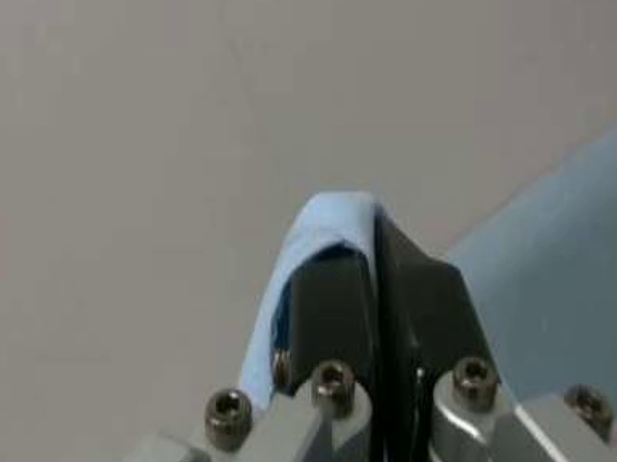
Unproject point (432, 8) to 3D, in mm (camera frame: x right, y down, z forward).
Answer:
(168, -225, 713)

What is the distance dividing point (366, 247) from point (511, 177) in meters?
0.656

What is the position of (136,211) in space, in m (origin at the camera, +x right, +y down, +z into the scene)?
(-0.205, -0.017, 0.625)

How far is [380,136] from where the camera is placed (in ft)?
2.260

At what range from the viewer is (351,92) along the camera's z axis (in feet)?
2.246

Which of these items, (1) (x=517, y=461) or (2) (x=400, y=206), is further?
(2) (x=400, y=206)

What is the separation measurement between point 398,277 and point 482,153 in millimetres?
641

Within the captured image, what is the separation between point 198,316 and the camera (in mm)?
651

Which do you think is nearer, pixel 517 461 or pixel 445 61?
pixel 517 461

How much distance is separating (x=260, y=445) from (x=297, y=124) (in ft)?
1.985

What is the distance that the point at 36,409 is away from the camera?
0.615 metres

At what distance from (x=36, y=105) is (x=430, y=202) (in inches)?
19.44

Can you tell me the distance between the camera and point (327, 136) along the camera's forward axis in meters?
0.676

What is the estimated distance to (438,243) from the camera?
2.371 feet

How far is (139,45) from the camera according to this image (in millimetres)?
635

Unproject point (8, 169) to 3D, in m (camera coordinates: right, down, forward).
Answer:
(-0.341, -0.052, 0.598)

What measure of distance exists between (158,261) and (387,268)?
1.783ft

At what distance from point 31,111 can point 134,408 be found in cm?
28.8

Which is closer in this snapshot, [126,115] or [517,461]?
[517,461]

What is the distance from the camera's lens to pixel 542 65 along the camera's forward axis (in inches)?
29.18

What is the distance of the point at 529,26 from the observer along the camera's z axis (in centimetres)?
73.9
